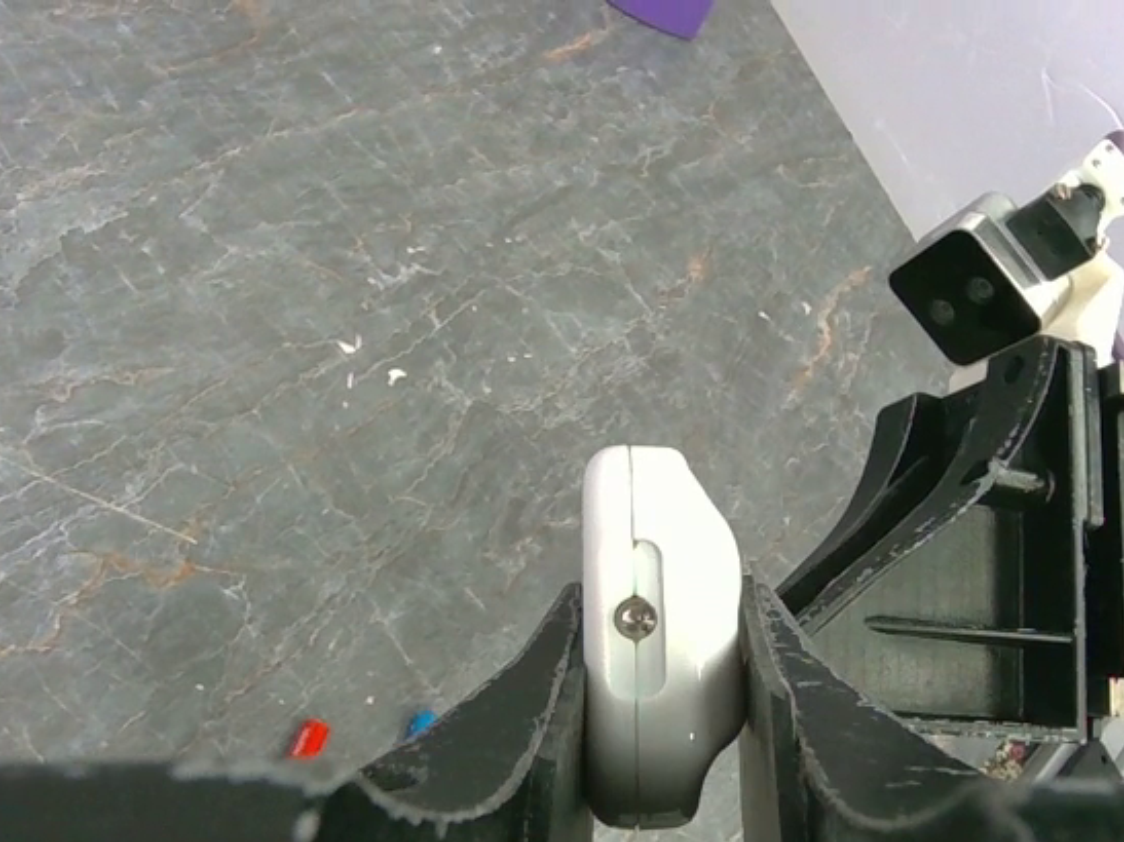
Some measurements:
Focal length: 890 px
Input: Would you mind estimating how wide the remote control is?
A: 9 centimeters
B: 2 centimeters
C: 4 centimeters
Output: B
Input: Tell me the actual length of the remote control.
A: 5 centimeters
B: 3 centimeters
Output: A
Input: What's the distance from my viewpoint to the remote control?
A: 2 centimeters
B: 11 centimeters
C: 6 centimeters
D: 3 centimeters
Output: B
